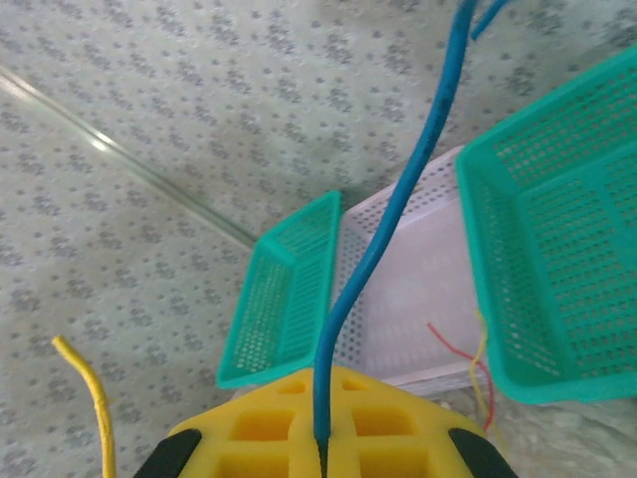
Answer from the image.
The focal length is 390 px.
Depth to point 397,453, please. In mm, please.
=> 59 mm
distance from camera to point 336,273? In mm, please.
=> 634 mm
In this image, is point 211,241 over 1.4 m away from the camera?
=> No
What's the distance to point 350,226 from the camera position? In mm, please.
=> 710 mm
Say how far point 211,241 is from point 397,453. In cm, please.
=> 96.2 cm
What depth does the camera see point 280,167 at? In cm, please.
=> 79.7 cm
